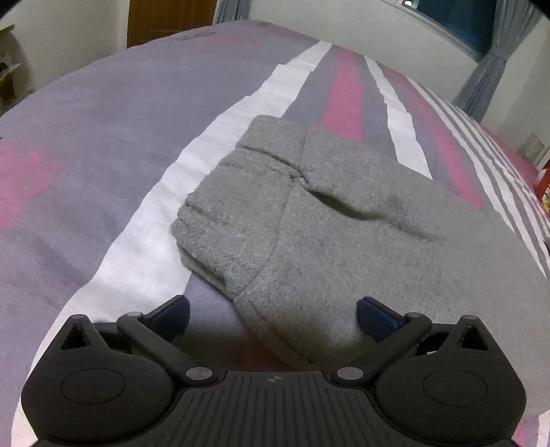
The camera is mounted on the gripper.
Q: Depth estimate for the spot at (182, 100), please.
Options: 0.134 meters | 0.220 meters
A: 0.220 meters
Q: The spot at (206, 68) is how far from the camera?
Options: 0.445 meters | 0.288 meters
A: 0.288 meters
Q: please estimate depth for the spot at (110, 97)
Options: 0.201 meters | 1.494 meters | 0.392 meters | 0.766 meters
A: 0.201 meters
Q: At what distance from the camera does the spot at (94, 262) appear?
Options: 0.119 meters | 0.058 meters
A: 0.119 meters
